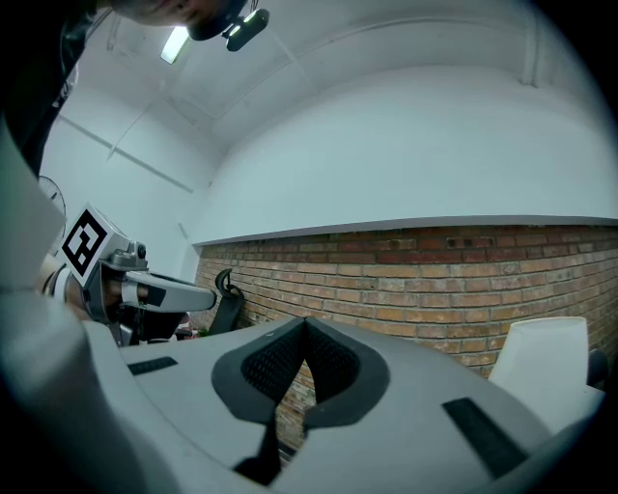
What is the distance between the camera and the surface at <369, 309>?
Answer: About 56.7 centimeters
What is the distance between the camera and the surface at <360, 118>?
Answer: About 75.9 centimeters
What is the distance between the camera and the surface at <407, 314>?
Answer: About 48.4 centimeters
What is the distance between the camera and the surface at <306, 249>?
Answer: About 83.1 centimeters
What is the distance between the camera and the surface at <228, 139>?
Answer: About 214.4 centimeters
